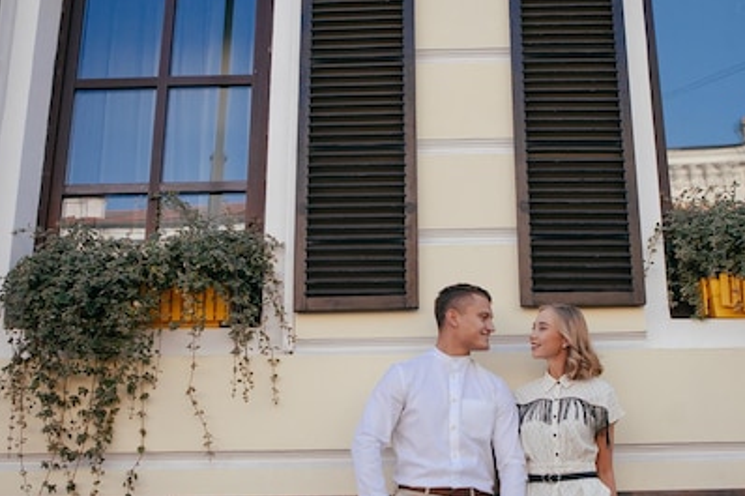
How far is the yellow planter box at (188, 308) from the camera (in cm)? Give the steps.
Endpoints: (158, 308), (229, 308)
True size ≈ 34.4 cm
Size in the image = 229 − 158 = 71 px
Focal length ≈ 830 px
Distance = focal length × true size ÷ size in the image = 830 × 34.4 ÷ 71 = 402.1 cm
